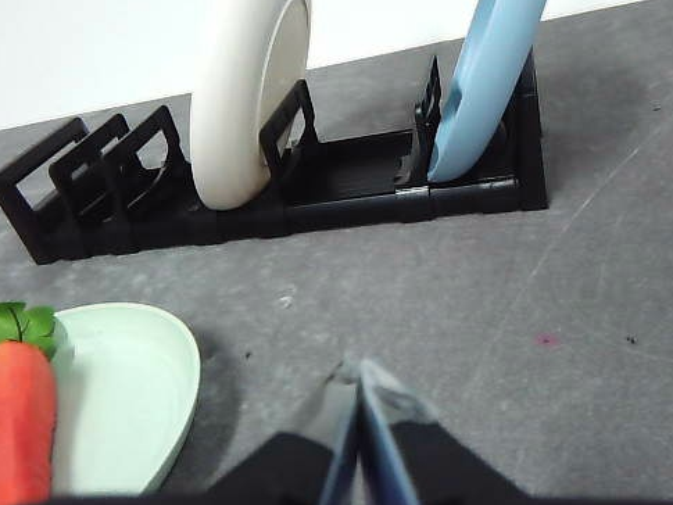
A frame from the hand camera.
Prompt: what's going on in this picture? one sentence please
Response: a robot gripper is over a gray surface with a black rack holding a white dish and a blue one, and a toy-looking carrot by a pale green plate on the left.

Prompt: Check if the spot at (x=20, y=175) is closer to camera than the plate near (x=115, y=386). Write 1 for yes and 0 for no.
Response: 0

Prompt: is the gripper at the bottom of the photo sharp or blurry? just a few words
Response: blurry and out of focus

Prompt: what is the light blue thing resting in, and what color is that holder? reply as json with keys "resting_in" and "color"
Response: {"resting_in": "dish rack", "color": "black"}

